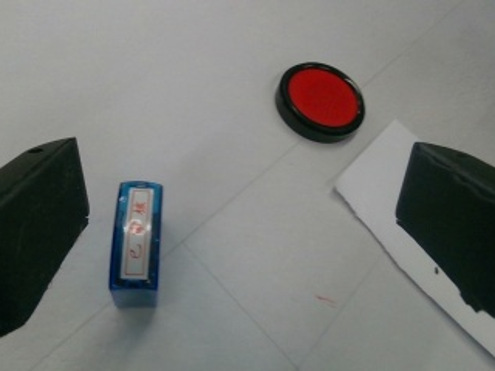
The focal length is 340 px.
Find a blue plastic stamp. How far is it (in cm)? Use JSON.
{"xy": [136, 234], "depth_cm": 13.6}
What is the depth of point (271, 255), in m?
0.20
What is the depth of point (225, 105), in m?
0.24
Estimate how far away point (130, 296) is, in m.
0.14
